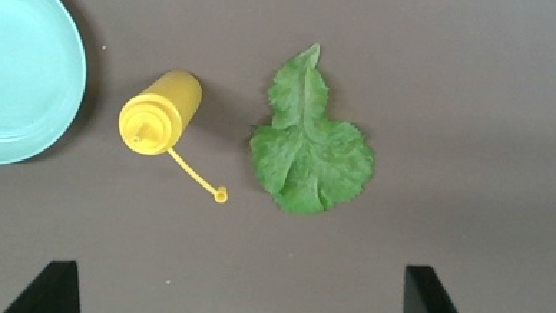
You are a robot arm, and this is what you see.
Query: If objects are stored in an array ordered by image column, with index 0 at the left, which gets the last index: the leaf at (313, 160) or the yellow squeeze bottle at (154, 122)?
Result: the leaf
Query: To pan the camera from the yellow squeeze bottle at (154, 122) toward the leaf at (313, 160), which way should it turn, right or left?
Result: right
